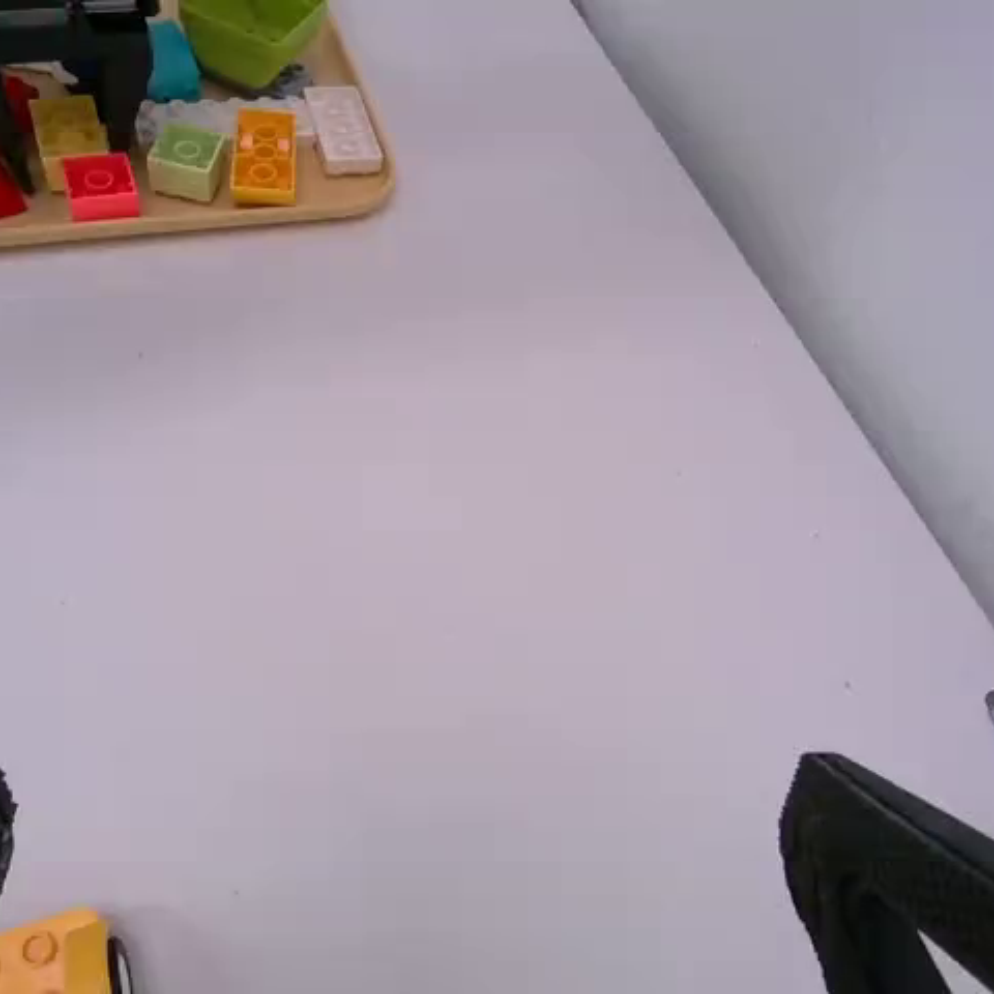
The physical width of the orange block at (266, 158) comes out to 3.3 cm.
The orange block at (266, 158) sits 41.8 cm from the camera.
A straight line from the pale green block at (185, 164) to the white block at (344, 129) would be 9.9 cm long.
